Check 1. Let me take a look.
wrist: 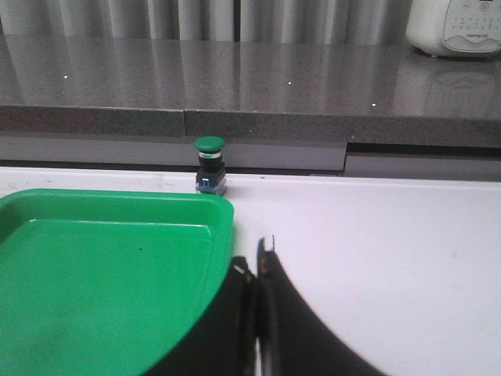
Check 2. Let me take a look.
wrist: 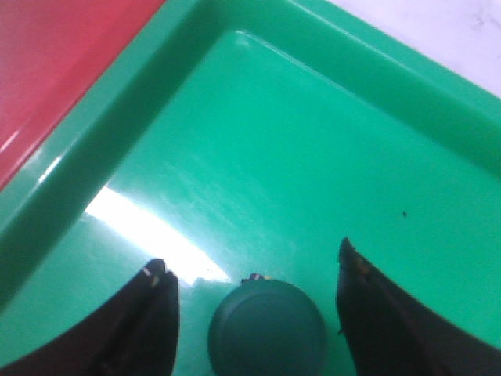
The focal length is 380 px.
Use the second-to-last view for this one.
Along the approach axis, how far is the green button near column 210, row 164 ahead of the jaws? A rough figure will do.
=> 14 inches
